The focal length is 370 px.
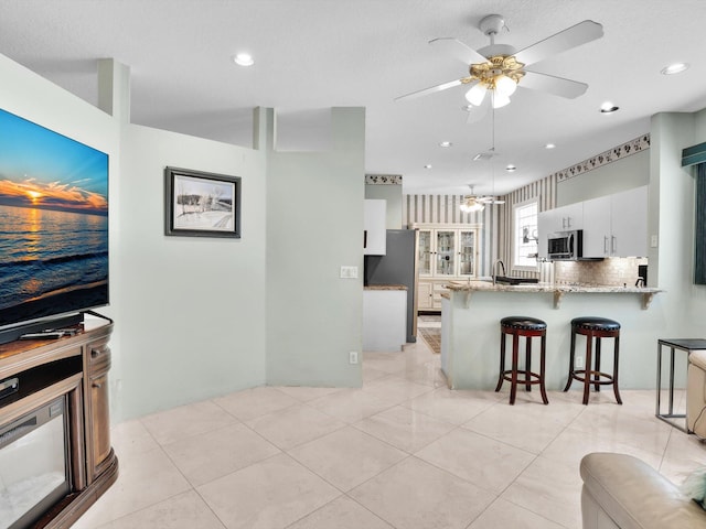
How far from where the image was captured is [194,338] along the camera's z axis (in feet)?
10.7

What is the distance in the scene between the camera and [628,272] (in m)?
4.61

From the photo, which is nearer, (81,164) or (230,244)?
(81,164)

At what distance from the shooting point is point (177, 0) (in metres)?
2.10

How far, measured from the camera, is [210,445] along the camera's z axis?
2.53m

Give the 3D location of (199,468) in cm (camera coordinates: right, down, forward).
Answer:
(-93, 124, 225)

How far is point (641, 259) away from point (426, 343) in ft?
9.55

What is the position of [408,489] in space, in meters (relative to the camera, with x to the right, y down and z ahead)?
(0.31, 1.25, 2.06)

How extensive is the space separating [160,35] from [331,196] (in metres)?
1.80

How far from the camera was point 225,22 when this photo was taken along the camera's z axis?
7.54ft

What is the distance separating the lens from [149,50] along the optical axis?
2611mm

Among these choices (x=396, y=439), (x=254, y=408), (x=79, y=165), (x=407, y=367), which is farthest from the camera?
(x=407, y=367)

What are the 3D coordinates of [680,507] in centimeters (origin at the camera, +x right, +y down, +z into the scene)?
(78, 58, 88)

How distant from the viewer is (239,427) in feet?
9.20

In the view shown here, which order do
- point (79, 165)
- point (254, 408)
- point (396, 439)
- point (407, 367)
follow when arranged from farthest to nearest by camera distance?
point (407, 367), point (254, 408), point (396, 439), point (79, 165)

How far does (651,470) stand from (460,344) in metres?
2.60

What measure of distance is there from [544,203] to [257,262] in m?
5.31

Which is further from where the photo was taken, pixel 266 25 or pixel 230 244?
pixel 230 244

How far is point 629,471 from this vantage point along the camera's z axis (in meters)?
1.07

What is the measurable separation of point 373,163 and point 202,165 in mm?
3079

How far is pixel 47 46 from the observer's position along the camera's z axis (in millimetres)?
2562

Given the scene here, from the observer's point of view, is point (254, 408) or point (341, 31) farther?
point (254, 408)

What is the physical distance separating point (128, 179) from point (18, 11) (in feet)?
3.62
